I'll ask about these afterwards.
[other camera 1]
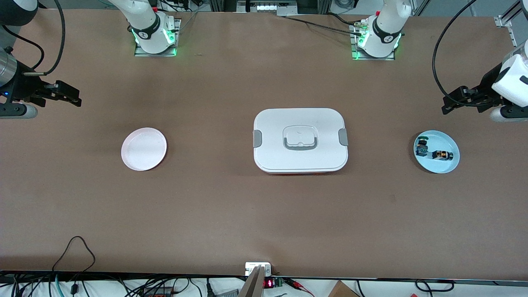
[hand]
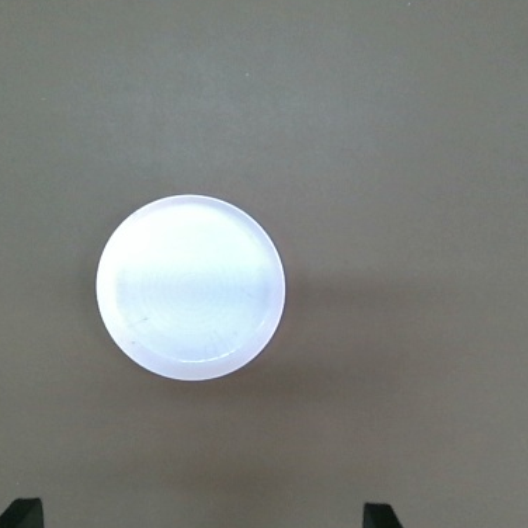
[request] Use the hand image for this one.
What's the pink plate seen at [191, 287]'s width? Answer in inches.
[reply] 7.3 inches
